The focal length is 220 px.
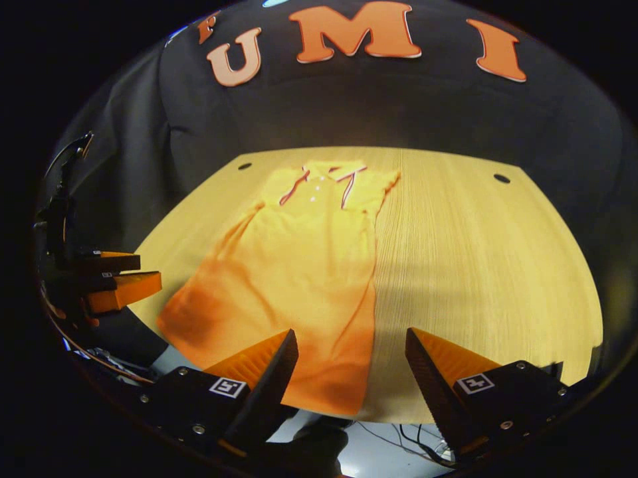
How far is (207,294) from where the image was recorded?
0.274 metres

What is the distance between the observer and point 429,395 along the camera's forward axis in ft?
0.232

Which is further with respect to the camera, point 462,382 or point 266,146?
point 266,146

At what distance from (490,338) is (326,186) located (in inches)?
17.64

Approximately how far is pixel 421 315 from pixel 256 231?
303 millimetres

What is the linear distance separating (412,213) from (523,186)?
0.400 m

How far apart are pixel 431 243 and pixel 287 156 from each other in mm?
603

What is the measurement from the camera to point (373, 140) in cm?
61.9

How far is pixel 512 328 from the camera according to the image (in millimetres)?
151

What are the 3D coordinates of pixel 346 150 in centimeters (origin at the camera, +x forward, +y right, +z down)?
(65.4, 8.4, -33.8)

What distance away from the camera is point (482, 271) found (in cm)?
22.5

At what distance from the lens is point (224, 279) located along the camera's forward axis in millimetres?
295

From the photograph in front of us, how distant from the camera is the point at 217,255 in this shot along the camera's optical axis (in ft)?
1.123

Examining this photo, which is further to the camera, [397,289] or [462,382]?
[397,289]

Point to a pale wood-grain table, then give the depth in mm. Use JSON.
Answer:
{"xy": [483, 266], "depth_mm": 229}

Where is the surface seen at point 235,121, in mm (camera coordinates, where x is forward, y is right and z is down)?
(681, -348, -524)

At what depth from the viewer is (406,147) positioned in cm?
59.4

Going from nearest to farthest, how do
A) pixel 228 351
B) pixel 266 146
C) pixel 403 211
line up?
1. pixel 228 351
2. pixel 403 211
3. pixel 266 146
